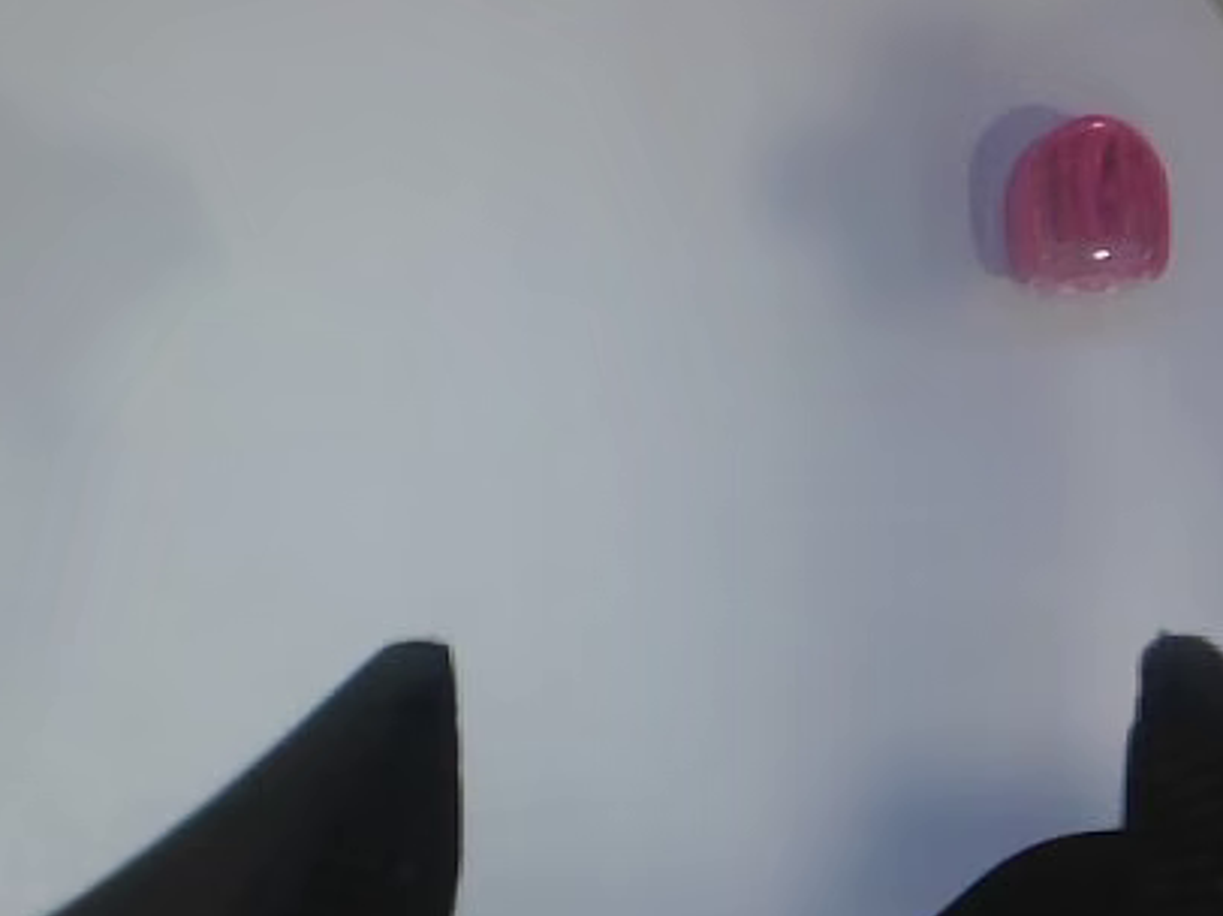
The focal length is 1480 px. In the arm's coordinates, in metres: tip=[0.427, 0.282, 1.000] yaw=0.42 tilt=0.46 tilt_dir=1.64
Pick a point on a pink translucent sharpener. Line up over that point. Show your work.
Pink translucent sharpener: pixel (1091, 209)
Spot straight below the gripper: (619, 552)
Offset right in the picture ≈ 0.108 m
Offset up in the picture ≈ 0.081 m
Picture right, in the arm's axes = (cos(yaw), sin(yaw)) = (cos(0.42), sin(0.42)) = (0.913, 0.408)
Picture up, in the arm's axes = (-sin(yaw), cos(yaw)) = (-0.408, 0.913)
Move = offset right × picture right + offset up × picture up = 0.108 × (0.913, 0.408) + 0.081 × (-0.408, 0.913) = (0.066, 0.118) m
Goal = tip + move = (0.427, 0.282) + (0.066, 0.118) = (0.493, 0.400) m
Distance to move = √(0.066² + 0.118²) = 0.135 m
Lined up before moving (within 0.02 m)? 0.135 ≥ 0.02, so no
